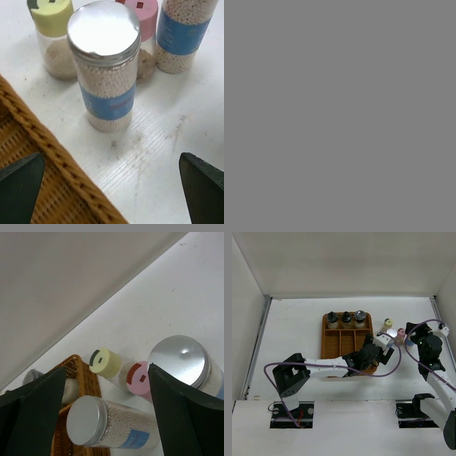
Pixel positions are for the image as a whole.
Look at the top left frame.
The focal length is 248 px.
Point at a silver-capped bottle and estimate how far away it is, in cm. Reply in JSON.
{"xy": [104, 64], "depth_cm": 19.1}
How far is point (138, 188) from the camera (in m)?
0.29
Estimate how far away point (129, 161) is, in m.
0.30
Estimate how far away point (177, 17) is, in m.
0.26
